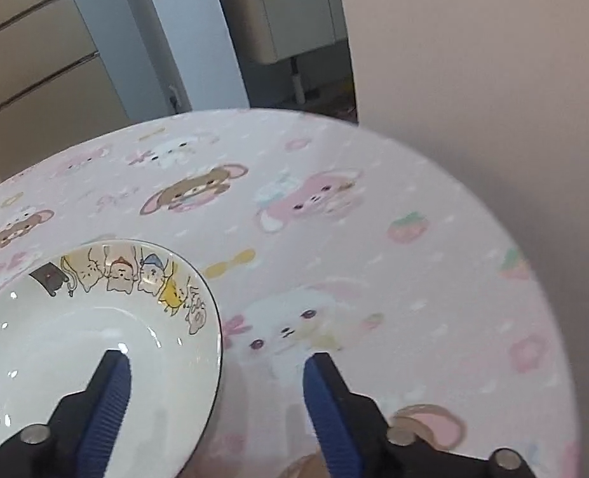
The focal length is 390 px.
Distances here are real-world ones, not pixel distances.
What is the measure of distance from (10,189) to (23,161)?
880mm

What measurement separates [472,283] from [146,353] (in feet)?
0.643

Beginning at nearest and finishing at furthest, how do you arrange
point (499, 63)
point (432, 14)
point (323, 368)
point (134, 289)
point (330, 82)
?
point (323, 368)
point (134, 289)
point (499, 63)
point (432, 14)
point (330, 82)

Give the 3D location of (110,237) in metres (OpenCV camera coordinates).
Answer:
(-0.151, -0.002, 0.298)

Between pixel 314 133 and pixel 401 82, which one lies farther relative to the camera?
pixel 401 82

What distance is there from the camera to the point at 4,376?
19.9cm

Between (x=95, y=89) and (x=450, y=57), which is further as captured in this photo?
(x=95, y=89)

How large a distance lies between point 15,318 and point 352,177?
27.8 cm

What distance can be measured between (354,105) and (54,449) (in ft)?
6.902

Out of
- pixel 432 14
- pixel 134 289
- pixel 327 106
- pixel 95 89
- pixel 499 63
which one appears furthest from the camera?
pixel 327 106

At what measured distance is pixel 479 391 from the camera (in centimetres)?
16.8

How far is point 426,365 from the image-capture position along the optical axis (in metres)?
0.184

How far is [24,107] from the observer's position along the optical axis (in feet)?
3.262

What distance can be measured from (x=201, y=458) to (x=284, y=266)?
128 millimetres

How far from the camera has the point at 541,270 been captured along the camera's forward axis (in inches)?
15.09

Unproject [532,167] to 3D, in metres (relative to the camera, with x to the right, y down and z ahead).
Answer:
(0.248, -0.074, 0.343)

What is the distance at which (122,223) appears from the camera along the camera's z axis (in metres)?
0.310

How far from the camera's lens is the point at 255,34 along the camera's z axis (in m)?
1.423

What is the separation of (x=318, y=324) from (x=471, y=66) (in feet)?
1.038

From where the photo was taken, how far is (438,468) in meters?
0.069

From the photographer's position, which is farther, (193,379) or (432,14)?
(432,14)

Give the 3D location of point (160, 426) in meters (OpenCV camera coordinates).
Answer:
(-0.064, 0.096, 0.172)

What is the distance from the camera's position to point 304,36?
150.5 centimetres
